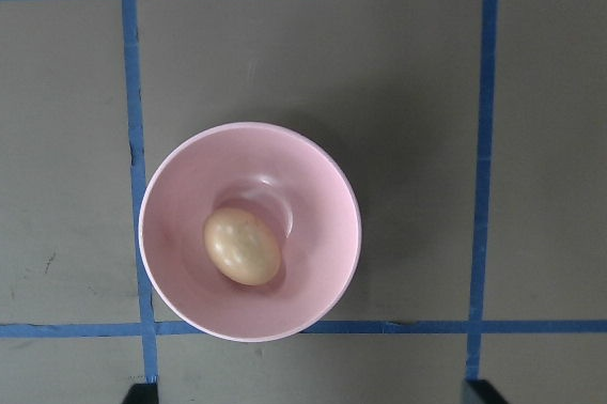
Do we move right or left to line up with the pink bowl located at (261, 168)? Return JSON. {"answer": "left"}
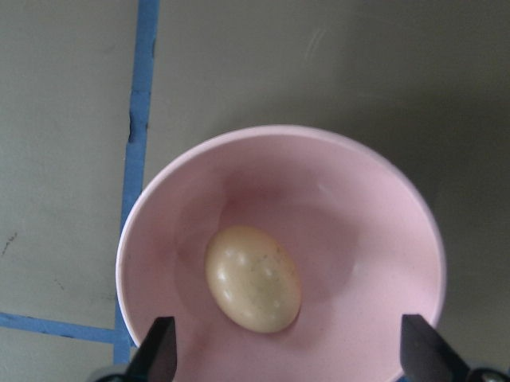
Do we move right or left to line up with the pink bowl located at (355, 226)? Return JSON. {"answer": "right"}
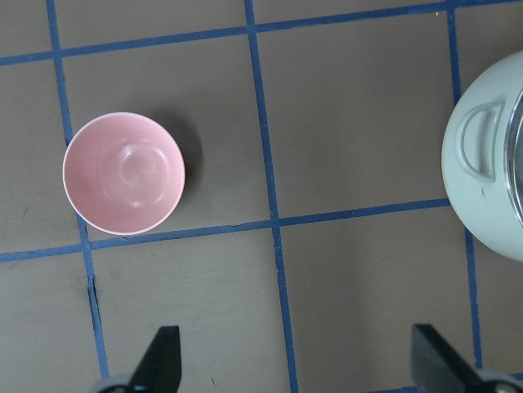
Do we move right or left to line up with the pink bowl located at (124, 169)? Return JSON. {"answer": "left"}
